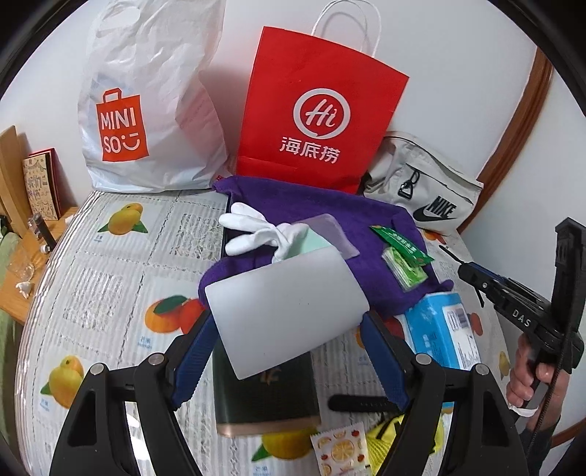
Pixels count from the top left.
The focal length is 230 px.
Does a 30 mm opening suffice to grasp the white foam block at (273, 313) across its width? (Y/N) N
